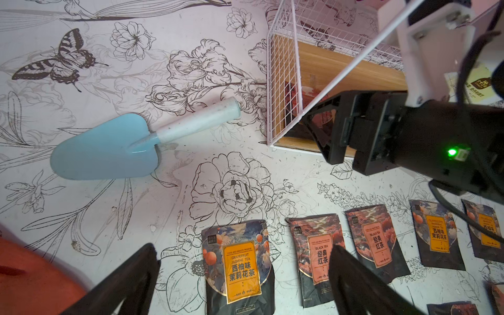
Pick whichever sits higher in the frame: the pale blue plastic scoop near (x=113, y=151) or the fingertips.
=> the pale blue plastic scoop near (x=113, y=151)
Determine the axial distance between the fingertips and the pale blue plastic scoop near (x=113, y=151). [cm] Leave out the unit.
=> 11.2
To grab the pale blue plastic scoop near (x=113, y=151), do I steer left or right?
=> left
